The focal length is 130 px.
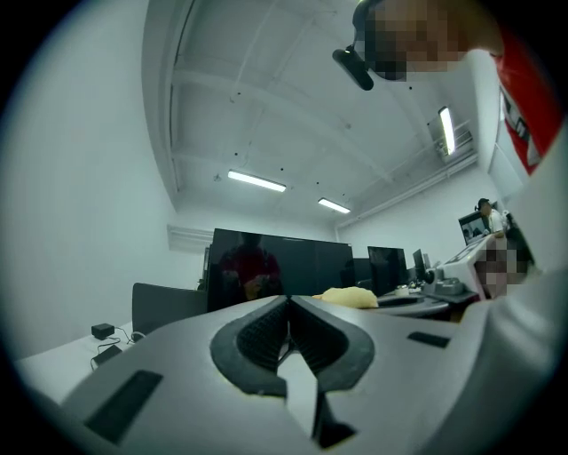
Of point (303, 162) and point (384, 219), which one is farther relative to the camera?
point (384, 219)

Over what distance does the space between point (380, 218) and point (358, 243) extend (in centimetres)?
106.8

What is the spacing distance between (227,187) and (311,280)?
11.556 ft

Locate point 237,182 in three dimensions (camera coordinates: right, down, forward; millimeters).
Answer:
(-1223, -1137, 3237)

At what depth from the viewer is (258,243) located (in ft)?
1.507

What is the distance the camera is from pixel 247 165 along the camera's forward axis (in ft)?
9.369

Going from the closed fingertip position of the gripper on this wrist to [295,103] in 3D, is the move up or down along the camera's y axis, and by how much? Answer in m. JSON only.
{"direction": "up", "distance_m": 2.040}

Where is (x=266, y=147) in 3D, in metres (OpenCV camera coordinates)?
(-0.374, -1.621, 2.471)

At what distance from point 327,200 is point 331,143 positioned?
132.4cm

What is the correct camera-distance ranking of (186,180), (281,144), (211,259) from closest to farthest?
(211,259)
(281,144)
(186,180)

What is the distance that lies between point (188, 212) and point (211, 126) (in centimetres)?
213.9

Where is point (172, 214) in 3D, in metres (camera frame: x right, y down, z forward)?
(-2.634, -0.289, 2.595)

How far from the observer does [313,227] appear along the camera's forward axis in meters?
4.752

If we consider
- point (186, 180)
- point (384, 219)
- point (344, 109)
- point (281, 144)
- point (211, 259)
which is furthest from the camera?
point (384, 219)

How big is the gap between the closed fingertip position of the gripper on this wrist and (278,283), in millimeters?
372

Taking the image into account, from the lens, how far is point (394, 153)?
236.0 centimetres

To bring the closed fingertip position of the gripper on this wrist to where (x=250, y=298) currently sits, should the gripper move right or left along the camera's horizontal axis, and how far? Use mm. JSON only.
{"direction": "left", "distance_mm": 120}

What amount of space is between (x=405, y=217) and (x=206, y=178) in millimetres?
5437

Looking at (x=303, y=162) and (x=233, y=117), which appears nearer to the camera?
(x=233, y=117)

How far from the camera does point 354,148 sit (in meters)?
2.432

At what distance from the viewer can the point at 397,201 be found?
126.22 inches

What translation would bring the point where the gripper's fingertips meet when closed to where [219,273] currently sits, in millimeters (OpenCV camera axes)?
(-210, 90, 269)

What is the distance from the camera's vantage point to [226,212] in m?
3.485

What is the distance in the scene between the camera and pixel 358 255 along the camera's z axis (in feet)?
13.411

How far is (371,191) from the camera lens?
144.17 inches

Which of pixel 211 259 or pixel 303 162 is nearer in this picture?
pixel 211 259

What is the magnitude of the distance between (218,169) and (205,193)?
0.953m
